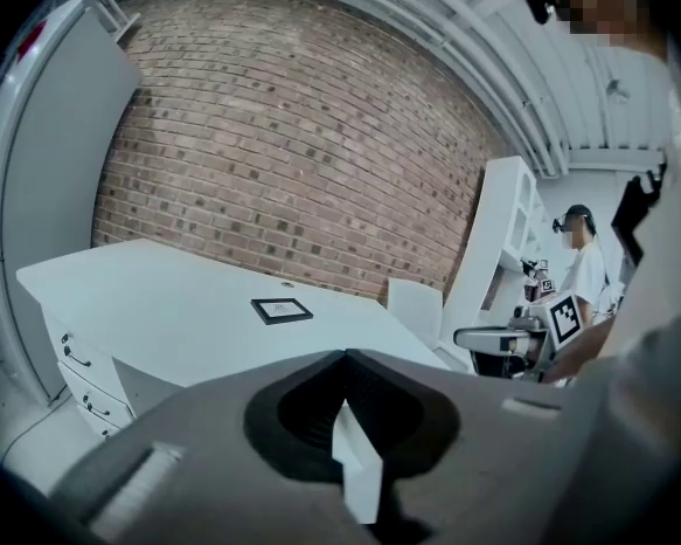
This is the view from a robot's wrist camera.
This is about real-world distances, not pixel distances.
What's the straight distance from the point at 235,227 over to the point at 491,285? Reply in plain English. 74.3 inches
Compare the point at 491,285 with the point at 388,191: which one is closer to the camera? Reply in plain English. It looks like the point at 388,191 is nearer.
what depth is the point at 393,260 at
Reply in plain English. 38.2 inches or so.
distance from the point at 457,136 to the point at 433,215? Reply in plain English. ~25.3 inches
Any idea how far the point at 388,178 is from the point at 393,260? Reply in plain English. Best guess: 17.6 inches.
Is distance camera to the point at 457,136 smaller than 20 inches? no
